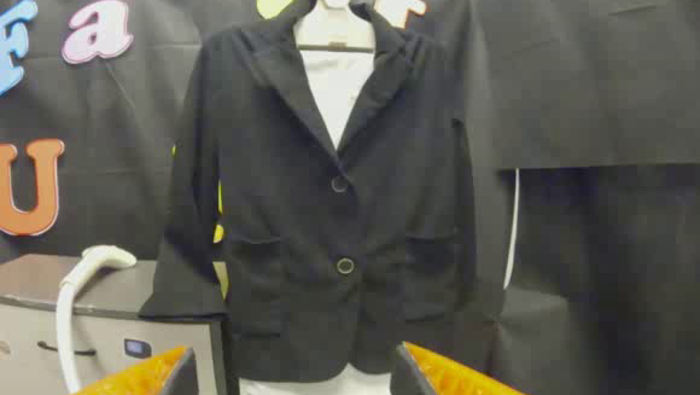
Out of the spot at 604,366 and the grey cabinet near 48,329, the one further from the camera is the spot at 604,366.
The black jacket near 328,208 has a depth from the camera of 526 millimetres.
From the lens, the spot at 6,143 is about 722 millimetres away.
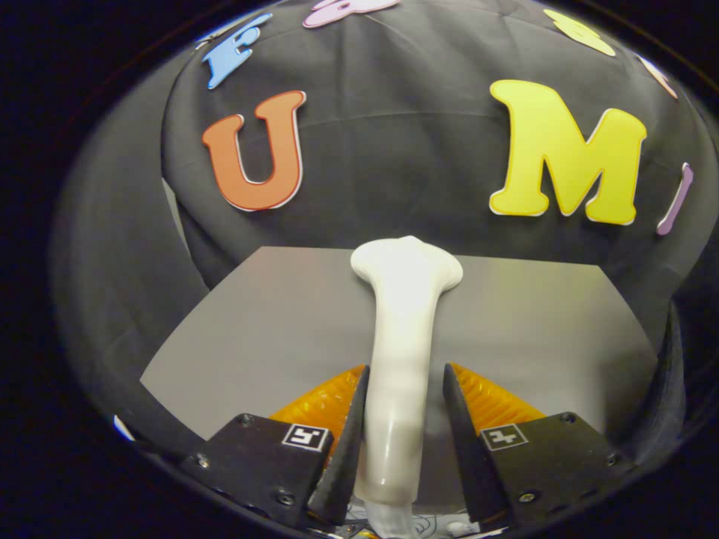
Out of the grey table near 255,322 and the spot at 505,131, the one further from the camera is the spot at 505,131.
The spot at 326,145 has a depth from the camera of 351 millimetres.
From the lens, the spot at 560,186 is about 289 millimetres away.
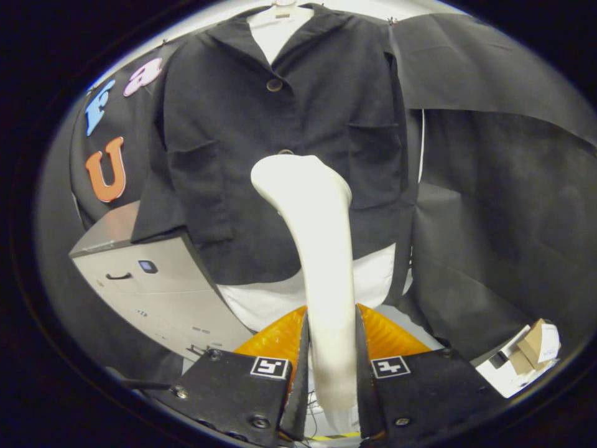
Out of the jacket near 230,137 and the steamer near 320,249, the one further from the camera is the jacket.
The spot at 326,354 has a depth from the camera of 97 millimetres.
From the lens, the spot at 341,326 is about 106 millimetres away.
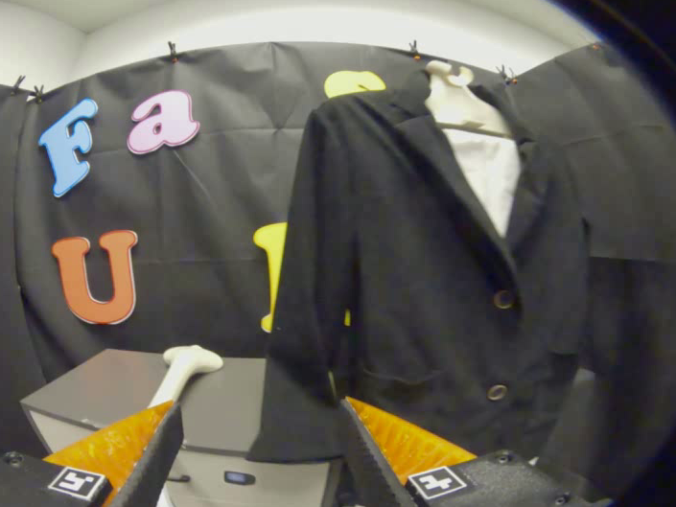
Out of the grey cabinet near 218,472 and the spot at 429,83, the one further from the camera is the spot at 429,83.
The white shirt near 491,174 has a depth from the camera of 342 millimetres.
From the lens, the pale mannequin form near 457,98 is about 366 millimetres away.
